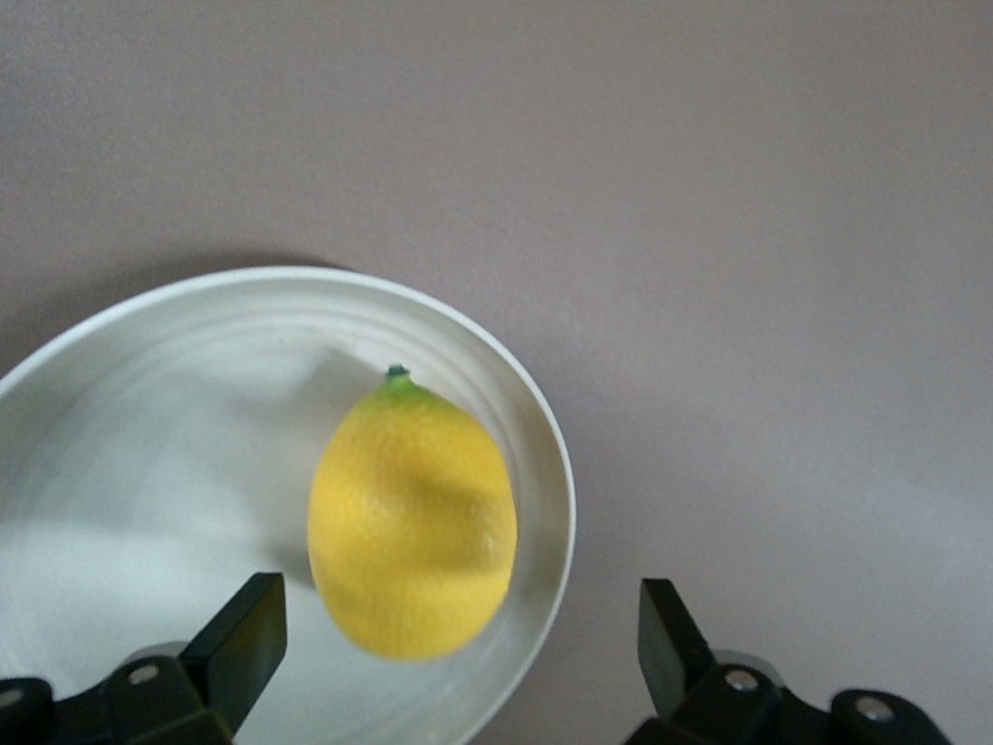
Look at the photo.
the small yellow lemon z-depth: 0.156 metres
the small yellow lemon real width: 0.066 metres
